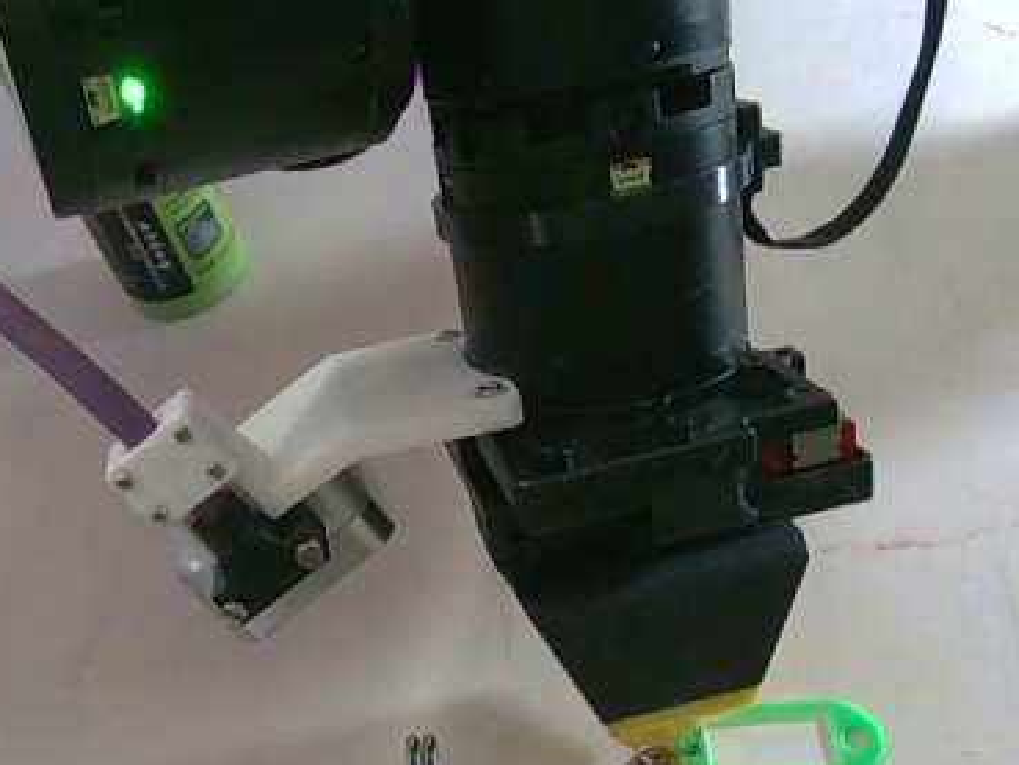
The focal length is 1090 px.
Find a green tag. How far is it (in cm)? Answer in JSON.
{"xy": [769, 747], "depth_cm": 26.6}
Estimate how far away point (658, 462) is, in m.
0.184
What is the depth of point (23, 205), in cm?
48.6
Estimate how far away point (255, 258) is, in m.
0.426
